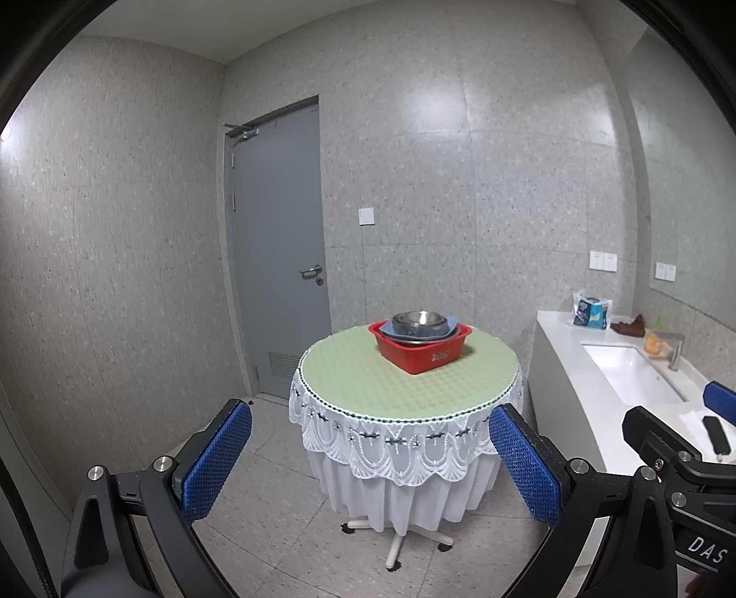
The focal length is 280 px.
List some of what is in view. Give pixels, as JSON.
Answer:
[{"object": "blue plate", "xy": [388, 328]}, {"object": "table", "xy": [405, 390]}]

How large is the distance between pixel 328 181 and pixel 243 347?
49.51 inches

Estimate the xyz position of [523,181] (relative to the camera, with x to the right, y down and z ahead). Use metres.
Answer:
(0.729, -0.680, 1.103)

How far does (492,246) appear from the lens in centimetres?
125.2

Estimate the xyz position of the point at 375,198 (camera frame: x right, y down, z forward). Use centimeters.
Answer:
(4.5, -64.0, 135.7)

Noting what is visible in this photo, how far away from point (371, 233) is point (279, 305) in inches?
28.58

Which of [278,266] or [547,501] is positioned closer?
[547,501]

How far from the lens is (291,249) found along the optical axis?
5.277 feet

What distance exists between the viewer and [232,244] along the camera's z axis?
1776mm

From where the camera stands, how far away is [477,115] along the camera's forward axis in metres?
1.061

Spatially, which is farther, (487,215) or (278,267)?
(278,267)

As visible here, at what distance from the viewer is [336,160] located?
1354 mm

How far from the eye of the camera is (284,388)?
6.374 feet

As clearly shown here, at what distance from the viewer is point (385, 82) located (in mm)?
1131

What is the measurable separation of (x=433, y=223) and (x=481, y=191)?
28.4 cm

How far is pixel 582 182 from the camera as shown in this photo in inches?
38.92

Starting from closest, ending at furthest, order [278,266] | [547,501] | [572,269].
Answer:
[547,501]
[572,269]
[278,266]

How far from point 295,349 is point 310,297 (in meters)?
0.362
